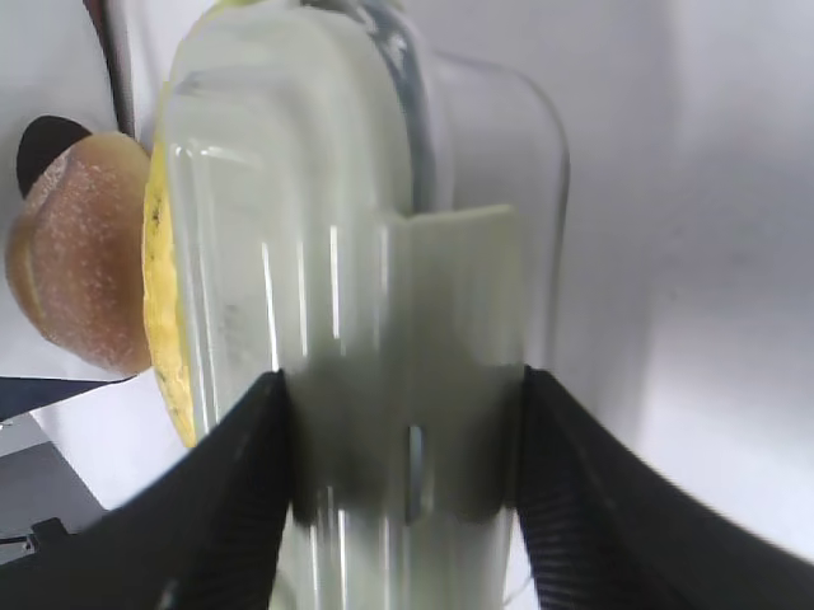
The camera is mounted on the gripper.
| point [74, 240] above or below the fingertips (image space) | above |
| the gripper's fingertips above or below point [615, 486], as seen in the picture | above |
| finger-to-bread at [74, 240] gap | 19.3 cm |
